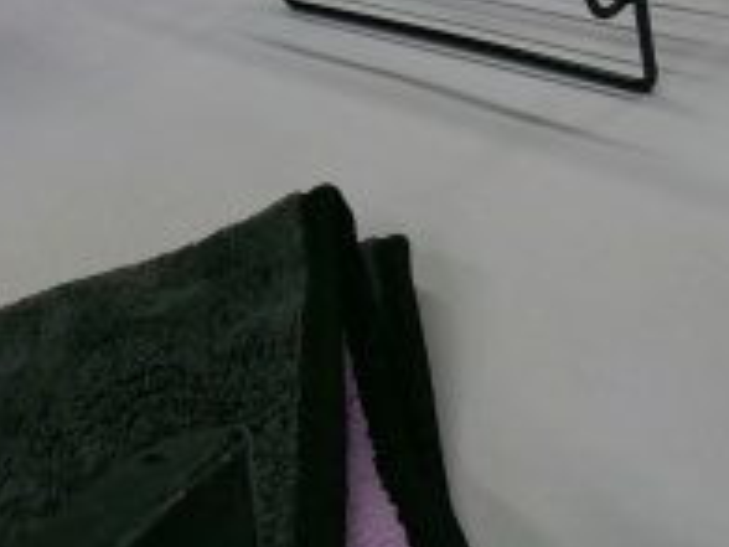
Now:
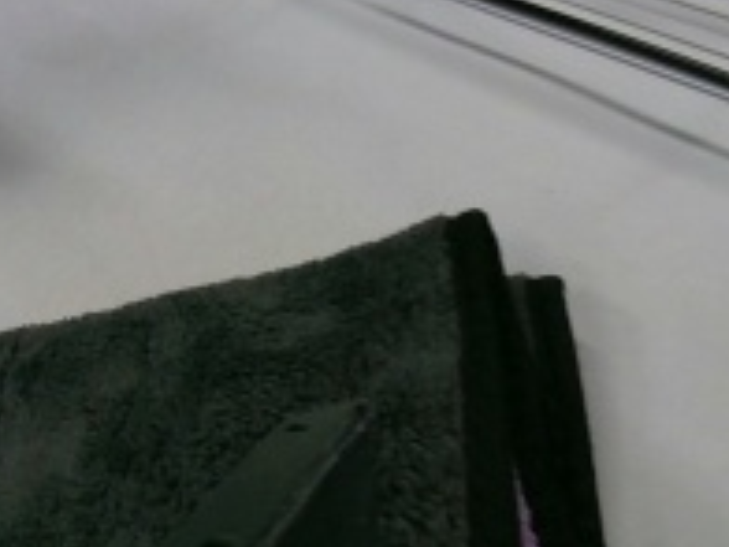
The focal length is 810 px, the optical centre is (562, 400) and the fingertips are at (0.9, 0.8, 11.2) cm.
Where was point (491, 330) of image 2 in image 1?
[334, 276]
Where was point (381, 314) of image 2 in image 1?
[244, 278]
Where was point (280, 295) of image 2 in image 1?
[158, 275]
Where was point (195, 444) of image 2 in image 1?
[75, 399]
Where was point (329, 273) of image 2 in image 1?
[201, 252]
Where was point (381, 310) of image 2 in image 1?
[244, 276]
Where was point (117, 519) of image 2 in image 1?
[6, 471]
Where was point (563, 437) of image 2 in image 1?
[404, 365]
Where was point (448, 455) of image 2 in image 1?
[286, 373]
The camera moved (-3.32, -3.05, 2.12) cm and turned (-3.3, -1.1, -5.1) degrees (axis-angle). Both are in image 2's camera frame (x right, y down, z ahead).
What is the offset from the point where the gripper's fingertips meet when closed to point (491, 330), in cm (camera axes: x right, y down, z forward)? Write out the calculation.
In image 1: (334, 276)
Lens distortion: small
With the camera's turn undone = (334, 276) rotated by (3.3, 1.1, 5.1) degrees = (362, 209)
Disparity in x = 362 - 491 = -129 px
Pixels from centre = 362 - 562 = -200 px
Depth = (focal length * move right - pixels from centre * move ahead) / disparity = (810 * (-3.32) - (-200) * 2.12) / (-129) = (-2689.2 - (-424)) / (-129) = -2265.2 / (-129) = 17.6 cm
Right of the camera = (x - centre x) * depth / focal length = (491 - 562) * 17.6 / 810 = -1.5 cm
Down from the camera = (y - centre y) * depth / focal length = (330 - 400) * 17.6 / 810 = -1.5 cm
From the fingertips = (right, down, depth) - fingertips = (-1.5, -1.5, 17.6) - (0.9, 0.8, 11.2) = (-2.4, -2.3, 6.4) cm
Between the fingers? no
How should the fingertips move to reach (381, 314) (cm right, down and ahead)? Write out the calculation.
In image 1: (244, 278)
Lens distortion: small
With the camera's turn undone = (244, 278) rotated by (3.3, 1.1, 5.1) degrees = (272, 204)
Disparity in y = 204 - 314 = -110 px
Pixels from centre = 204 - 400 = -196 px
Depth = (focal length * move down - pixels from centre * move ahead) / disparity = (810 * (-3.05) - (-196) * 2.12) / (-110) = (-2470.5 - (-415.52)) / (-110) = -2054.98 / (-110) = 18.7 cm
Right of the camera = (x - centre x) * depth / focal length = (381 - 562) * 18.7 / 810 = -4.2 cm
Down from the camera = (y - centre y) * depth / focal length = (314 - 400) * 18.7 / 810 = -2.0 cm
From the fingertips = (right, down, depth) - fingertips = (-4.2, -2.0, 18.7) - (0.9, 0.8, 11.2) = (-5.1, -2.8, 7.5) cm
Between the fingers? no
